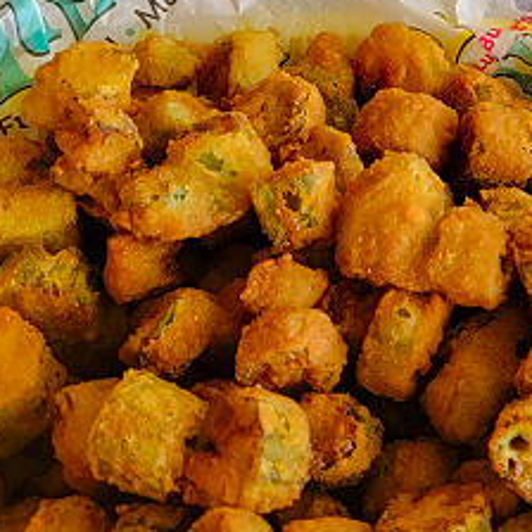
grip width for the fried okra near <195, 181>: 2.1 centimeters.
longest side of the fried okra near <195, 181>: 3.6 centimeters.
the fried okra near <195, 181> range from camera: 39.6 centimeters.
